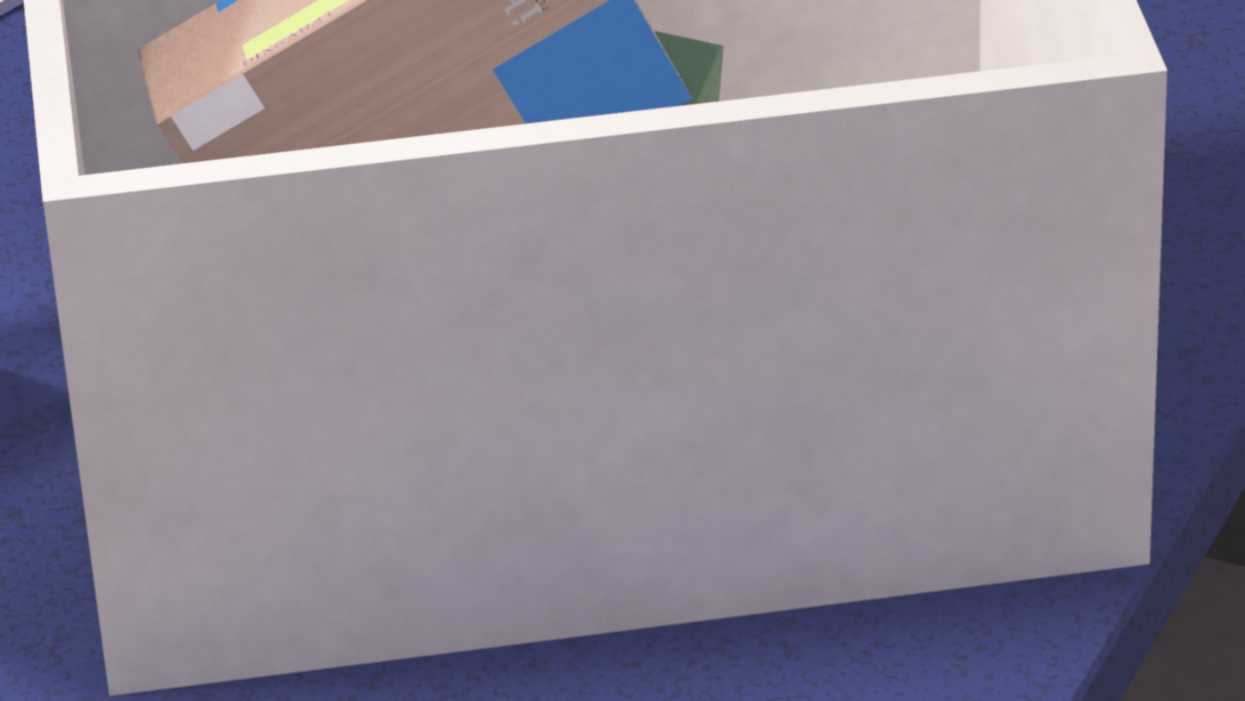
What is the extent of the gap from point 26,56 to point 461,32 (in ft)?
1.06

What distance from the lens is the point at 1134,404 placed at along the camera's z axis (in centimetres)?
135.1

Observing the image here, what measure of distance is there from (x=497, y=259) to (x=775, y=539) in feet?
0.43

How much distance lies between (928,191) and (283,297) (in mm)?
176

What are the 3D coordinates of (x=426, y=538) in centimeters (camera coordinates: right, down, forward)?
(-5.5, 5.2, 134.1)

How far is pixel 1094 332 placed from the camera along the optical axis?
1333mm

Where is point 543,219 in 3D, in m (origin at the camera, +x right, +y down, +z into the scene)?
(-0.021, -0.035, 1.283)

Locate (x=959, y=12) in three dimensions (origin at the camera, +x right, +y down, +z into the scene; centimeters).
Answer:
(10.5, -10.5, 149.4)

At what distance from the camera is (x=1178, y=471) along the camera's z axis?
4.660ft

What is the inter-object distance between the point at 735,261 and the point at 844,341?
43 mm

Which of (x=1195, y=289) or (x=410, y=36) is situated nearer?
(x=410, y=36)

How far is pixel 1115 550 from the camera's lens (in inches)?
54.38

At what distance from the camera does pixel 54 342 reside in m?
1.49

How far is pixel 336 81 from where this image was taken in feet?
4.39

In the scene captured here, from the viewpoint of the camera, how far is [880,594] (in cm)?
137.8

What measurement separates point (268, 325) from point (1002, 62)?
28.8 centimetres

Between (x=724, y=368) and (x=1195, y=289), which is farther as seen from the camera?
(x=1195, y=289)

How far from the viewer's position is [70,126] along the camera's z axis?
1.28m

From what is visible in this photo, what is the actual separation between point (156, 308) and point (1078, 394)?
0.855ft

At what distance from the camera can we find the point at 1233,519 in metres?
2.33
